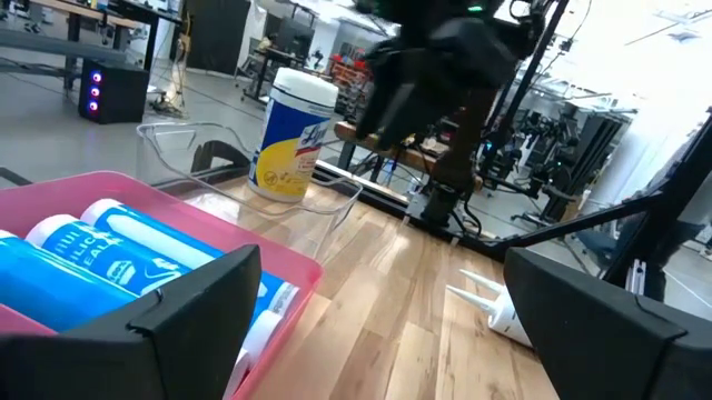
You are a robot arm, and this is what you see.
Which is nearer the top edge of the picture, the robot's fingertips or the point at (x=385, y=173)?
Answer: the point at (x=385, y=173)
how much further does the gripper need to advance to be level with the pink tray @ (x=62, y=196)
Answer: 21.5cm
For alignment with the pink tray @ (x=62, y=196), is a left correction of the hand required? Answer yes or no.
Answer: yes
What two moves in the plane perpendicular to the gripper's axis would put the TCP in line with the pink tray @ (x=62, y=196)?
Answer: 28.5cm left and 5.1cm down
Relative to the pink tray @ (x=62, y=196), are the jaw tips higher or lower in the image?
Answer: lower
